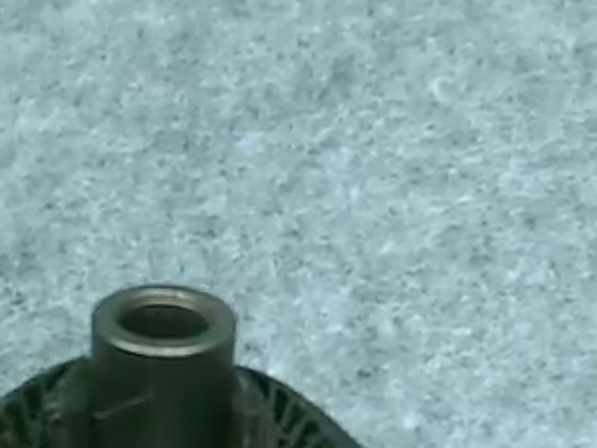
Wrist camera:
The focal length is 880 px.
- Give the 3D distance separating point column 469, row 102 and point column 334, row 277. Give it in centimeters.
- 4.1 cm
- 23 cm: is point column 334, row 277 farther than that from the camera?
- No
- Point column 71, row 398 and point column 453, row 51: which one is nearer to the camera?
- Point column 71, row 398
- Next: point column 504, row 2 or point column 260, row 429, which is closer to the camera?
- Point column 260, row 429
